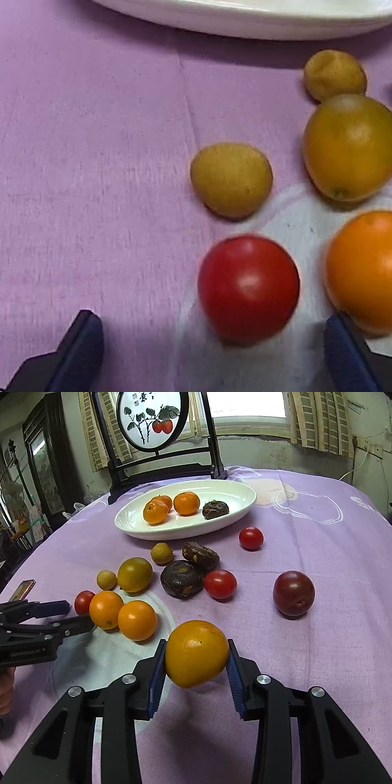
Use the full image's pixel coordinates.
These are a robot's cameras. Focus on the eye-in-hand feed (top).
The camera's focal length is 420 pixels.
The red tomato seen at column 248, row 287 is approximately 29 millimetres in width.
As far as I can tell, the red tomato seen at column 248, row 287 is 108 millimetres from the camera.
